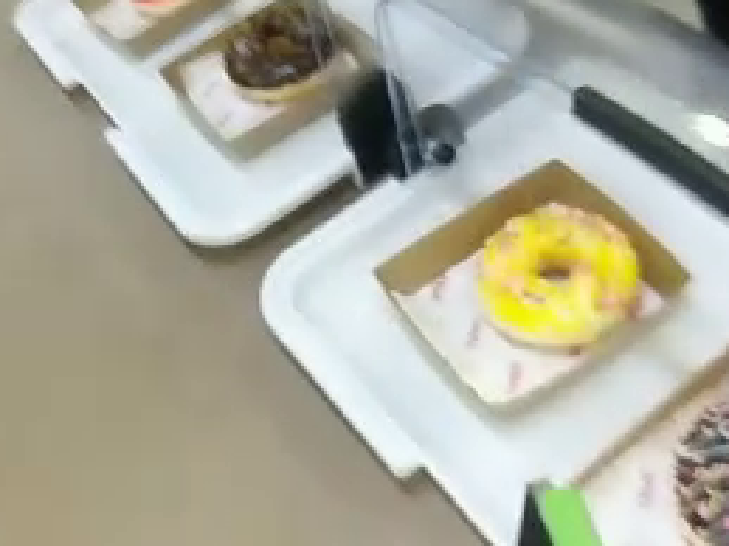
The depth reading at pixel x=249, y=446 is 0.602 meters.
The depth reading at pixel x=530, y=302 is 0.578 meters.
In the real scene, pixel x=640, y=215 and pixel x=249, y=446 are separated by 0.282 meters, point to point.
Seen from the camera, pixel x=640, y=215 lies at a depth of 0.635 meters.
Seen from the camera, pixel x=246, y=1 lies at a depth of 0.891 meters.
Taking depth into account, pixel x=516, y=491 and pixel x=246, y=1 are 0.538 meters apart.
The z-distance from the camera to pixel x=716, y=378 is 0.535 meters.
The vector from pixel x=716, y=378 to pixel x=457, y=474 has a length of 0.150 meters.
